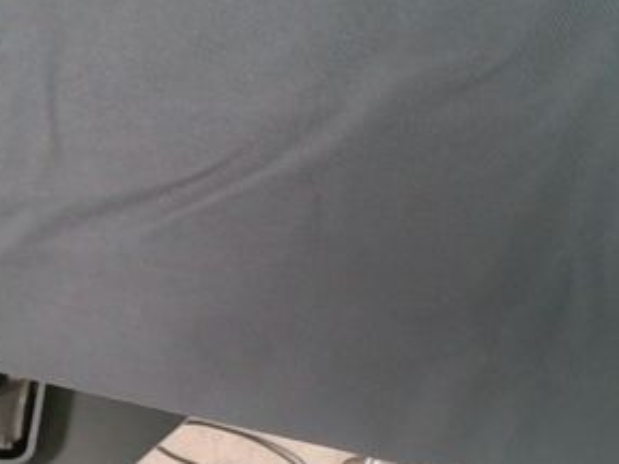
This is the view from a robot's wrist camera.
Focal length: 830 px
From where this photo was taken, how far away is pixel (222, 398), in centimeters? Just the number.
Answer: 26.7
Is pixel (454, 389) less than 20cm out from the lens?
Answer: no
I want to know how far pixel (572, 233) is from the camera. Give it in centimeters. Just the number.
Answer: 25.4
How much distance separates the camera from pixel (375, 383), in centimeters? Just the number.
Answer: 26.8
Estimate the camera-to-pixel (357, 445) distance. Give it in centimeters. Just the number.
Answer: 27.7
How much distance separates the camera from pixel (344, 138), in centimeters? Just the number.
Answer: 23.8
